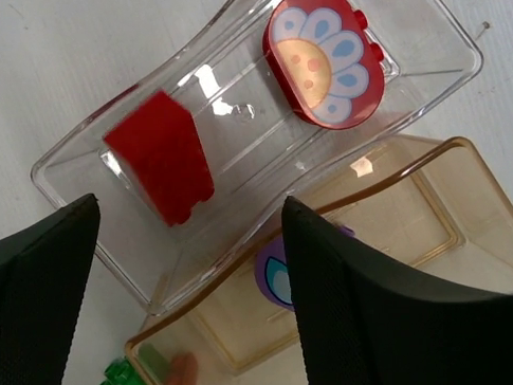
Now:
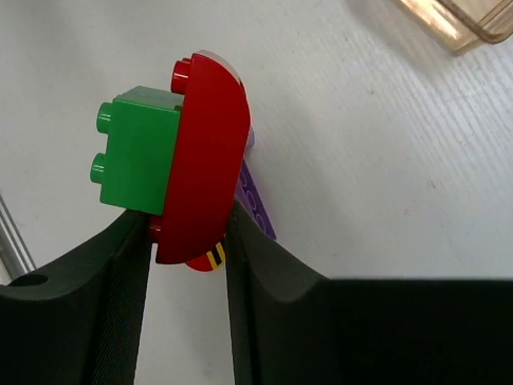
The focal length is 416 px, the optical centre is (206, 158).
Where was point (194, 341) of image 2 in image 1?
out of view
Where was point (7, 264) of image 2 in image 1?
out of view
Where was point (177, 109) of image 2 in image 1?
moved
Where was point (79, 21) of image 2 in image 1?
out of view
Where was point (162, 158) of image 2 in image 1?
moved
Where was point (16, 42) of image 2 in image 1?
out of view
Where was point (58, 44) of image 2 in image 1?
out of view
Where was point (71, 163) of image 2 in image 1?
out of view
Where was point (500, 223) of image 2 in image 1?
out of view
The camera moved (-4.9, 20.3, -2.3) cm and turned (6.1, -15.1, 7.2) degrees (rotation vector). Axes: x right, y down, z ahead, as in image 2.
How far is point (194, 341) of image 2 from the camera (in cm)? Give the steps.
Same point in image 1: out of view, so can't triangulate
Depth by eye ≈ 30.6 cm
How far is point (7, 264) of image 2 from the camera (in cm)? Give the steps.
Same point in image 1: out of view, so can't triangulate
Depth by eye ≈ 35.9 cm
